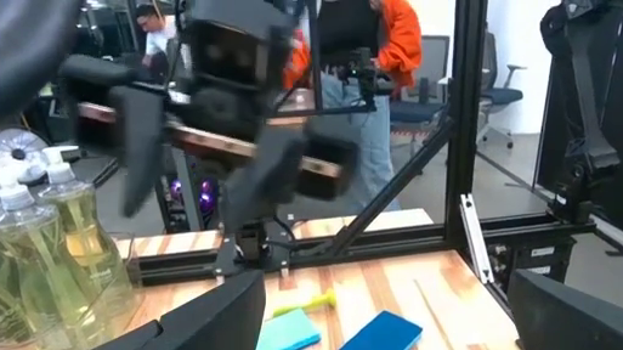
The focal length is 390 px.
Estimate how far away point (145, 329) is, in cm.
7.0
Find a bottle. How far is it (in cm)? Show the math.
Pixel: (68, 193)
Opposite edges: (46, 150), (125, 313)
Apparent size = √((125 − 46)² + (313 − 150)²) = 181 px
True size ≈ 24.1 cm
Depth = focal length × true size ÷ apparent size = 390 × 24.1 ÷ 181 = 51.9 cm
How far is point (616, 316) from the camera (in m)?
0.076
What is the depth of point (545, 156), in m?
2.884
